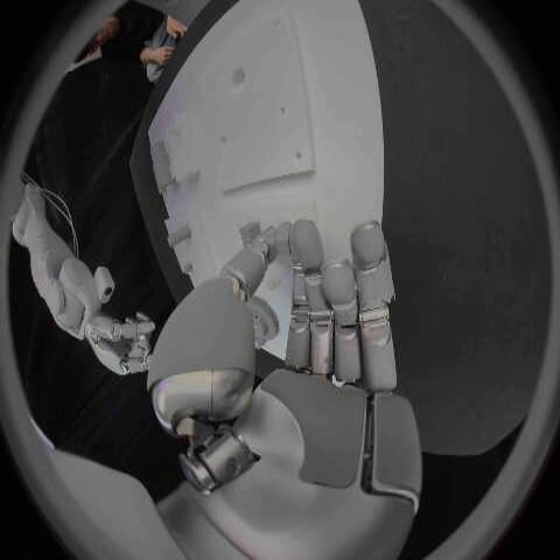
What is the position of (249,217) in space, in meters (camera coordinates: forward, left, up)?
(0.157, 0.035, 0.051)

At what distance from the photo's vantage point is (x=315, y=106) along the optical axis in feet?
0.290

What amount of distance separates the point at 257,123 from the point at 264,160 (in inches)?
1.10

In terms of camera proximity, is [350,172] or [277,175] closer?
[350,172]

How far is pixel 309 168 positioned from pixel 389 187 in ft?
0.195

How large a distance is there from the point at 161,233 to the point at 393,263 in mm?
545

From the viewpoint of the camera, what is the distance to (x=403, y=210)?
3.60 inches

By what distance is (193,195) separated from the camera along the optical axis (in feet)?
0.673

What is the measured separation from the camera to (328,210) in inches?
4.78

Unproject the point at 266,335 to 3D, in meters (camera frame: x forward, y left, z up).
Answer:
(0.230, 0.025, -0.067)

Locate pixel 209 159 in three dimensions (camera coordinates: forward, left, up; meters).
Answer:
(0.157, 0.089, 0.116)

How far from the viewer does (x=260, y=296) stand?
0.721 feet

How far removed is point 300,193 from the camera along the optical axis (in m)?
0.127

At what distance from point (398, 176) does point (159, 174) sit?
0.305m

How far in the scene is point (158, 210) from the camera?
33.6 cm

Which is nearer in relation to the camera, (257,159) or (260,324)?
(257,159)

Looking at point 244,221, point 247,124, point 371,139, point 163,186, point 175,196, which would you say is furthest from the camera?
point 175,196

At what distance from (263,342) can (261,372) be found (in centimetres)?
17.3

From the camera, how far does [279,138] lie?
0.347 feet

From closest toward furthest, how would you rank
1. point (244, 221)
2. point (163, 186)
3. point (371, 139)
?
point (371, 139) → point (244, 221) → point (163, 186)

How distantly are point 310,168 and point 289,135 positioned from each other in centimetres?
2.7

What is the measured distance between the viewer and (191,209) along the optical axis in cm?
22.1

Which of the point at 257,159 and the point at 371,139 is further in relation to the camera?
the point at 257,159
